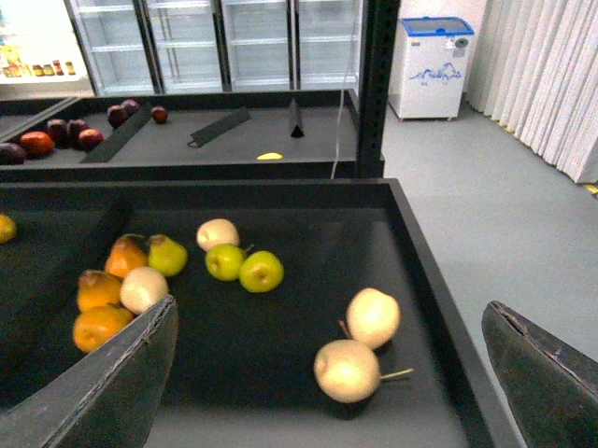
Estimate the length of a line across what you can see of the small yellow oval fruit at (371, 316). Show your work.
True size ≈ 7.6 cm
Edges: (349, 304), (395, 330)
Size in the image = √((395 − 349)² + (330 − 304)²) = 53 px
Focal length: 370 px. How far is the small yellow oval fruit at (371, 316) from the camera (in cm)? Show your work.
Distance = focal length × true size ÷ size in the image = 370 × 7.6 ÷ 53 = 53.1 cm
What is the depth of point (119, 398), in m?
0.073
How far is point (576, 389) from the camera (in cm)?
7.0
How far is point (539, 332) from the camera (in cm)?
8.3
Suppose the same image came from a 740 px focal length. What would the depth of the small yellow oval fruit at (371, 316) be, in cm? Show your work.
Distance = focal length × true size ÷ size in the image = 740 × 7.6 ÷ 53 = 106.1 cm
